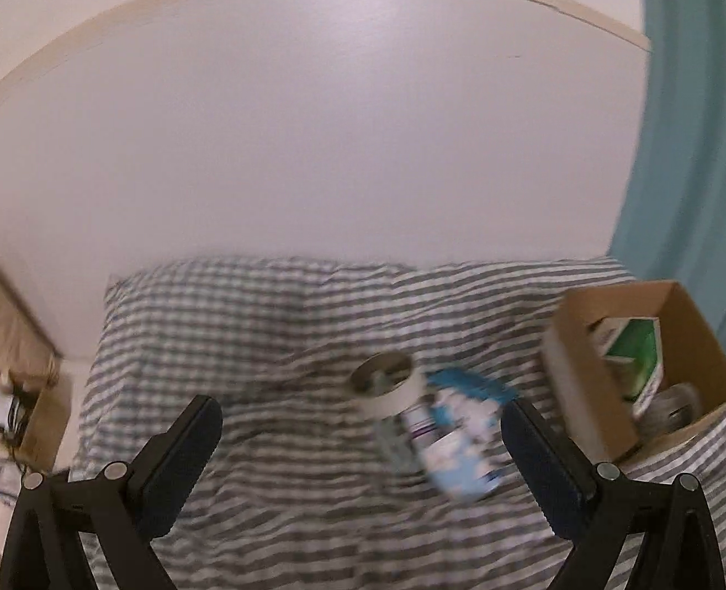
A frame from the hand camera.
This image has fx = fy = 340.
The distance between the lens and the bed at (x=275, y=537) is 21.4 centimeters.
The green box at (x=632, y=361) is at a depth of 24.2 centimeters.
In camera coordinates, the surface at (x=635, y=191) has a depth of 45.3 centimeters.
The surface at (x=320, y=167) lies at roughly 40.2 centimeters from the camera.
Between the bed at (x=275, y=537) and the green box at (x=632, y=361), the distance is 34.8 centimeters.
